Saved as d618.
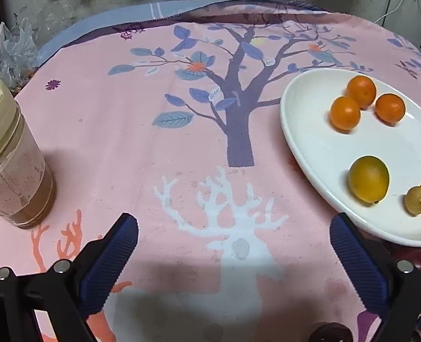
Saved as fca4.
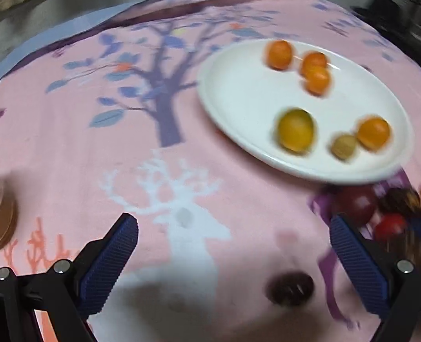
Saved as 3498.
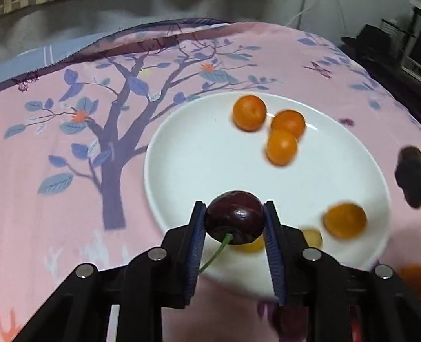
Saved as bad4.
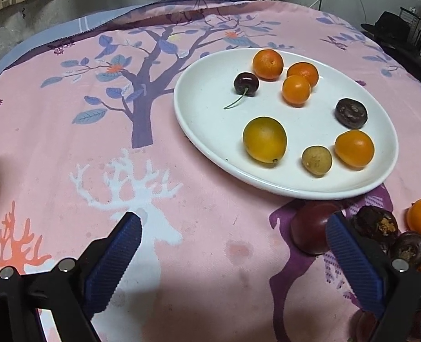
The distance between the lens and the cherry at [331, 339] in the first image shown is 4.3 inches.
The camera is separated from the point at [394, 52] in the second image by 14.9 inches.
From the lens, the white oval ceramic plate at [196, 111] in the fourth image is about 9.8 inches away.
